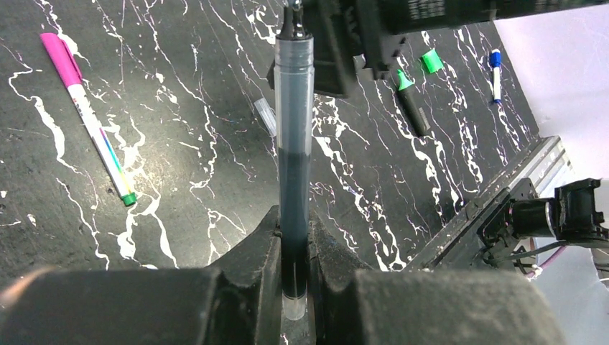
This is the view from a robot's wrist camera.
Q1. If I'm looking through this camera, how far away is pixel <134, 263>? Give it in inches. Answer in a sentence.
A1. Pixel <134, 263> sits 9.6 in from the camera.

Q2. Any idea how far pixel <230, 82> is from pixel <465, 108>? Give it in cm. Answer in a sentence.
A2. A straight line from pixel <230, 82> to pixel <465, 108> would be 40.4 cm long.

